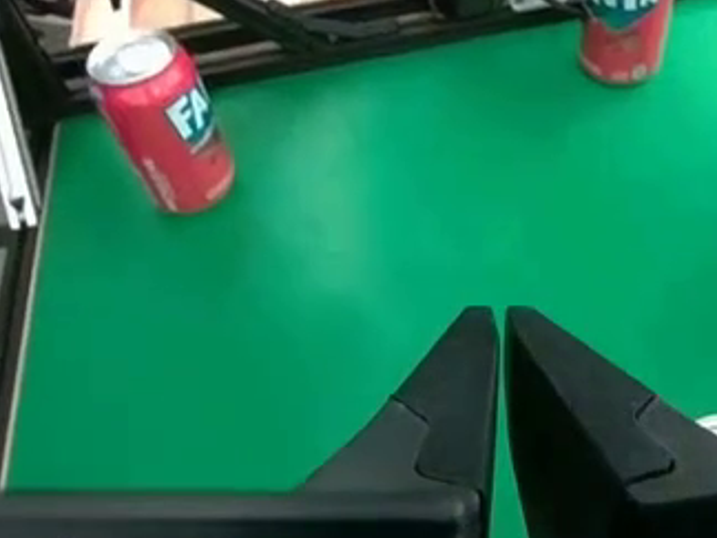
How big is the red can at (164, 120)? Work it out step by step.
True size ≈ 12.4 cm
Edges: (123, 37), (207, 205)
Apparent size = √((207 − 123)² + (205 − 37)²) = 188 px
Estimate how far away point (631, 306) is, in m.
0.450
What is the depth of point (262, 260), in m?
0.490
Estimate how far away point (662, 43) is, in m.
0.551
